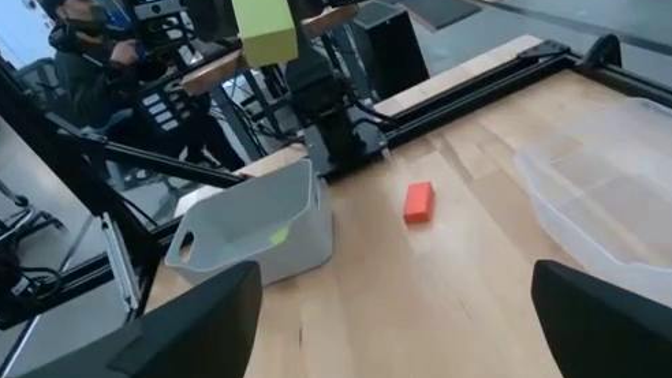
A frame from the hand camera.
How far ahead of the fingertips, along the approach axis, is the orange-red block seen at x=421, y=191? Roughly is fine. 42 cm.
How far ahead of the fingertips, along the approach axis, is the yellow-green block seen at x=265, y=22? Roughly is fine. 17 cm.
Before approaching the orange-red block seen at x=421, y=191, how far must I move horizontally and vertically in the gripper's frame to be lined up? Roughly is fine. Right by 6 cm, down by 13 cm.
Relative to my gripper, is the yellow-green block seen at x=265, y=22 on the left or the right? Left.
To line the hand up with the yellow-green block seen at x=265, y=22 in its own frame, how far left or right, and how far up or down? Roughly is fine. Left by 6 cm, up by 6 cm.
